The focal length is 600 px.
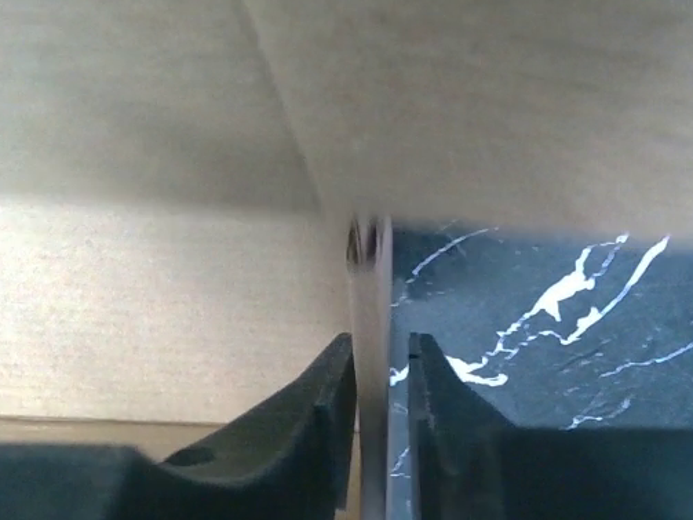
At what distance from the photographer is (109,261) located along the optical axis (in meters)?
0.169

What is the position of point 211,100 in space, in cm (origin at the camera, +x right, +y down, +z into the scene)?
(-3.1, -3.7, 14.3)

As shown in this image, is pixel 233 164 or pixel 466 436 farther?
pixel 233 164

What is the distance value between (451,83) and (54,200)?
105 mm

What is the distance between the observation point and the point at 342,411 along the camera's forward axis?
10.9 cm

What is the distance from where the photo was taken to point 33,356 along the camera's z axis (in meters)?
0.186

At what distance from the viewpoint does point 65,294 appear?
17.5cm

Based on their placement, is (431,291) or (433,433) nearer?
(433,433)

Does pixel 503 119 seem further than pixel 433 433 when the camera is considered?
Yes

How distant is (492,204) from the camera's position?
0.149m

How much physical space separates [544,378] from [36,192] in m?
0.148

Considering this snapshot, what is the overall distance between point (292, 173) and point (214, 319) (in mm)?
51

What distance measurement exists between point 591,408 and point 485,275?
60mm

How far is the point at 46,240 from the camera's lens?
0.168 m

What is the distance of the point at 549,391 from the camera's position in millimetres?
176

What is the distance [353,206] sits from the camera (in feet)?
0.502

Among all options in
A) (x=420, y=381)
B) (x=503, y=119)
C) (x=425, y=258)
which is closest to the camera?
(x=420, y=381)

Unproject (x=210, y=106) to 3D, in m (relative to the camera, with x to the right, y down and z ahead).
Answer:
(-0.031, -0.035, 0.144)

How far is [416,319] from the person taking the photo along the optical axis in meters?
0.168

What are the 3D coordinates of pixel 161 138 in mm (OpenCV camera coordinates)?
(-44, -29, 149)

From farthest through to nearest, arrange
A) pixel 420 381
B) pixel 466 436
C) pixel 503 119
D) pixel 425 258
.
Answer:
pixel 425 258 > pixel 503 119 > pixel 420 381 > pixel 466 436

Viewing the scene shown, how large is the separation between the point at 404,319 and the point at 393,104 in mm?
60

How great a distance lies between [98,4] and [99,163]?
3.7 cm
